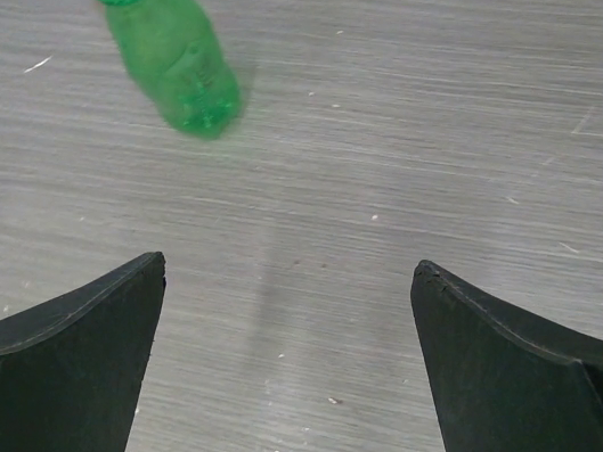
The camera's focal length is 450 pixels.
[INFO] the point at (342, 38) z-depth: 0.349 m
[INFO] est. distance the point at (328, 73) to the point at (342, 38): 0.033 m
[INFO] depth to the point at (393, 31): 0.346 m
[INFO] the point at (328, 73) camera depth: 0.343 m
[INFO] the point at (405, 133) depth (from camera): 0.328 m
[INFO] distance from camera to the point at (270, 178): 0.329 m
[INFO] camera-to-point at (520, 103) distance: 0.325 m
